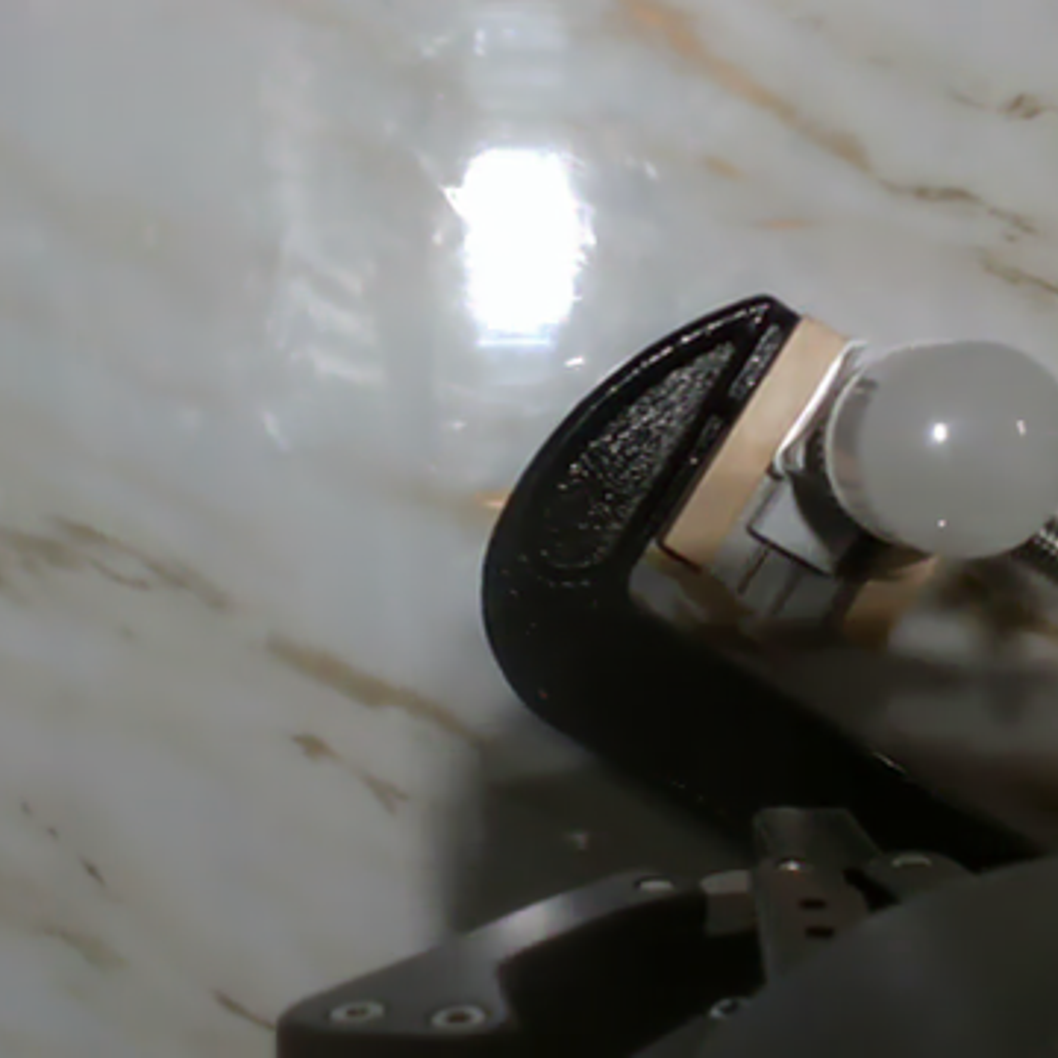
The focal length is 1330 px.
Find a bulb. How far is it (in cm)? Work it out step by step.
Position in the image: (953, 445)
Endpoints: (950, 345), (950, 556)
Size in the image = 556 - 345 = 211 px
True size ~ 4.6 cm
Depth = focal length * true size / size in the image = 1330 * 4.6 / 211 = 29.0 cm
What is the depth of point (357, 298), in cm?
38.9
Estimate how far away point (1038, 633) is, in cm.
40.7
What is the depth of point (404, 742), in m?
0.403
